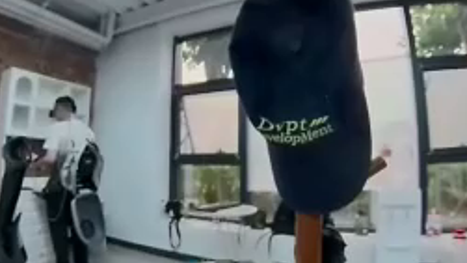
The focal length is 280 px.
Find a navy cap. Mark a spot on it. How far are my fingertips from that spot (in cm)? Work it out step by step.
Where the fingertips would meet: at (245, 252), depth ~ 11.0 cm
Navy cap: at (296, 60), depth ~ 28.6 cm
Ahead = object depth - fingertip depth = 28.6 - 11.0 = 17.6 cm
Right of the fingertips ~ 6.6 cm
Down from the fingertips ~ -11.9 cm
Total distance = sqrt(ahead**2 + right**2 + down**2) = sqrt(17.6**2 + 6.6**2 + (-11.9)**2) = 22.2 cm
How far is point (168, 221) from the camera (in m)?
2.803
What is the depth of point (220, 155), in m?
2.939
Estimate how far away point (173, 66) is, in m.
3.248
